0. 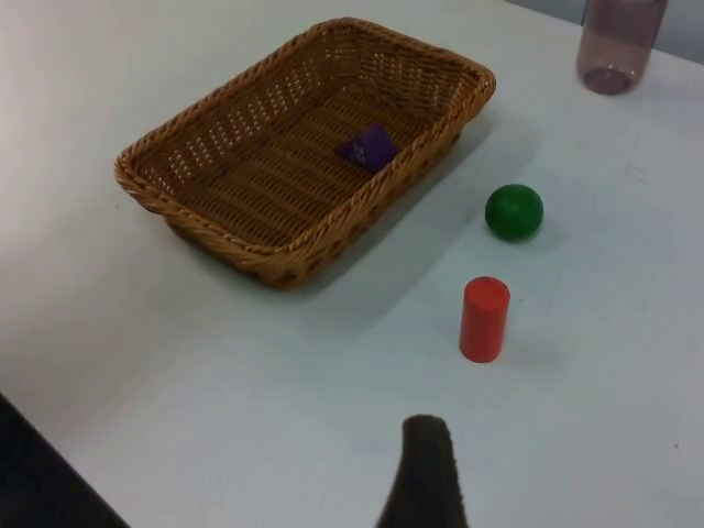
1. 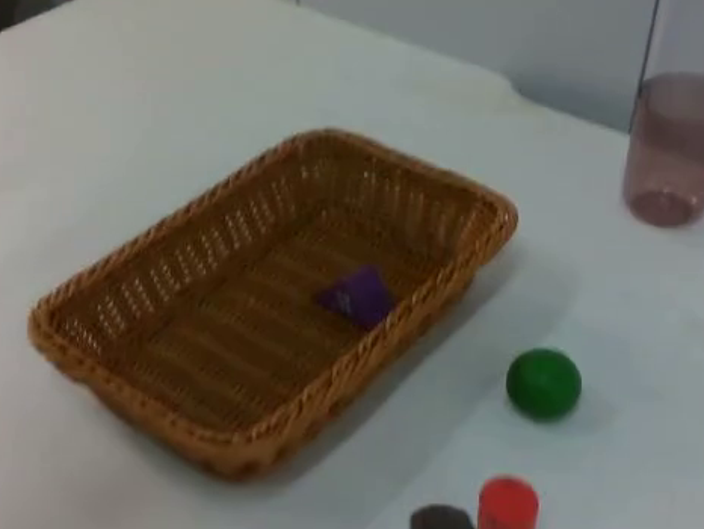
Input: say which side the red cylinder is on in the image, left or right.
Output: right
